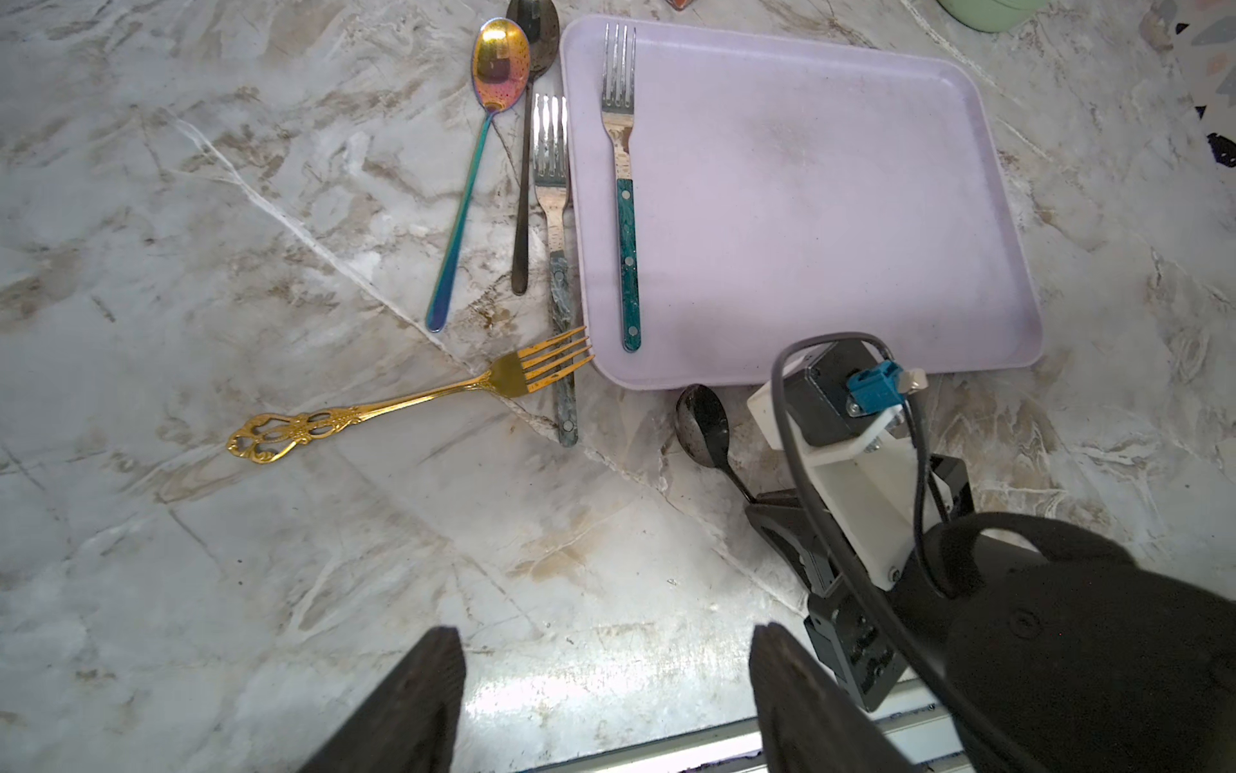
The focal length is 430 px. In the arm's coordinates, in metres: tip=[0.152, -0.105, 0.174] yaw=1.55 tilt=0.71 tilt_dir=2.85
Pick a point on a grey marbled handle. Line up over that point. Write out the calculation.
Grey marbled handle: pixel (561, 286)
Where the gripper would land: (547, 555)
Gap right in the image ≈ 0.005 m
Gap up in the image ≈ 0.155 m
Image right, in the arm's axes = (cos(yaw), sin(yaw)) = (cos(1.55), sin(1.55)) = (0.021, 1.000)
Image up, in the arm's axes = (-sin(yaw), cos(yaw)) = (-1.000, 0.021)
Move = gap right * image right + gap up * image up = 0.005 * (0.021, 1.000) + 0.155 * (-1.000, 0.021) = (-0.155, 0.008) m
Goal = tip + move = (0.152, -0.105) + (-0.155, 0.008) = (-0.003, -0.097) m
Length of the move = sqrt((-0.155)^2 + 0.008^2) = 0.155 m
Lined up before moving (within 0.02 m)? 0.155 >= 0.02, so no
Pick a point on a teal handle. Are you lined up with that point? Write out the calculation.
Teal handle: pixel (626, 201)
Where the gripper would land: (547, 555)
Gap right in the image ≈ 0.047 m
Gap up in the image ≈ 0.216 m
Image right, in the arm's axes = (cos(yaw), sin(yaw)) = (cos(1.55), sin(1.55)) = (0.021, 1.000)
Image up, in the arm's axes = (-sin(yaw), cos(yaw)) = (-1.000, 0.021)
Move = gap right * image right + gap up * image up = 0.047 * (0.021, 1.000) + 0.216 * (-1.000, 0.021) = (-0.215, 0.052) m
Goal = tip + move = (0.152, -0.105) + (-0.215, 0.052) = (-0.063, -0.053) m
Length of the move = sqrt((-0.215)^2 + 0.052^2) = 0.221 m
Lined up (within 0.02 m)? 0.221 >= 0.02, so no
